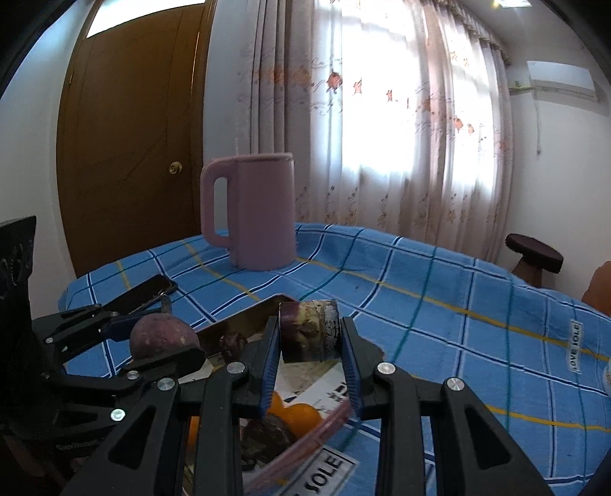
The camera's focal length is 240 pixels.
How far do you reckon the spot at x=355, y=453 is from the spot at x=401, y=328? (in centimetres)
Roughly 18.2 centimetres.
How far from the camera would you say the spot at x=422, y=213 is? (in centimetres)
Roughly 127.3 centimetres.
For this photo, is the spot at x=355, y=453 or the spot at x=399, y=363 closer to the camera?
The spot at x=355, y=453.
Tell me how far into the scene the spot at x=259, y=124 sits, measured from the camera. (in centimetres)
Roughly 85.0 centimetres.
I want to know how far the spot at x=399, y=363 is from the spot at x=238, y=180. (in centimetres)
Roughly 37.2 centimetres.
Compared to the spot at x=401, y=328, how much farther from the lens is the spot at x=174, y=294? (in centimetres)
Roughly 5.6 centimetres.
